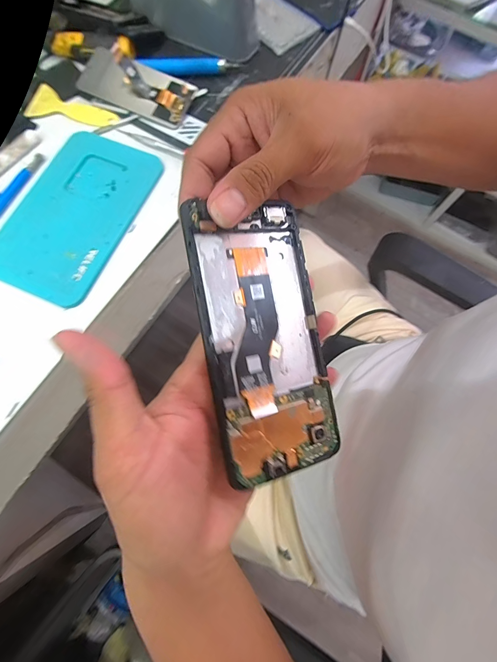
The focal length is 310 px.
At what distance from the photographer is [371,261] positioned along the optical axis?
0.523 metres

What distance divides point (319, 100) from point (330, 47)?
0.487m

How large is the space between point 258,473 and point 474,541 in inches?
4.42

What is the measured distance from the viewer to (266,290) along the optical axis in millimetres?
181

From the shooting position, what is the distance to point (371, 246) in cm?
127.7

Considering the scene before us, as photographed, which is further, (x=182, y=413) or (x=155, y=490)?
(x=182, y=413)

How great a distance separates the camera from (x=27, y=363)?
1.070ft

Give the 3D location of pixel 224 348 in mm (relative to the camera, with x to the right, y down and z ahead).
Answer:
(-13, 10, 167)

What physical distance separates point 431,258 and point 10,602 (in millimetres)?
1145

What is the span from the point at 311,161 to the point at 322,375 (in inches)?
4.83

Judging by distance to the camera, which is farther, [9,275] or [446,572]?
[9,275]

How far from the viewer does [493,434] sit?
0.166 meters

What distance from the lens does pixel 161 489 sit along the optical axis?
0.135m

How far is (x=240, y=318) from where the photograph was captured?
17.2 centimetres

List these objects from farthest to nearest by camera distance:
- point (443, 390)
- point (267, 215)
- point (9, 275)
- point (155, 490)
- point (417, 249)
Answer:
point (417, 249) > point (9, 275) > point (443, 390) > point (267, 215) > point (155, 490)

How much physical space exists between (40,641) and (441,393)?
1081 millimetres

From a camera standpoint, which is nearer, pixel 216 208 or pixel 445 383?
pixel 216 208

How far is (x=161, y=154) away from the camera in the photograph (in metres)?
0.401

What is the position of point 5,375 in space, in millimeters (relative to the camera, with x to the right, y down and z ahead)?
(-257, 47, 324)

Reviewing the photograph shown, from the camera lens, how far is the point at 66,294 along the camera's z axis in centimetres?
34.5

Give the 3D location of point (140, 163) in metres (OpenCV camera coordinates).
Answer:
(-0.141, -0.218, 0.397)

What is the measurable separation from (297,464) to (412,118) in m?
0.230

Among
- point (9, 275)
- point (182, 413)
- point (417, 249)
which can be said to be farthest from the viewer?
point (417, 249)
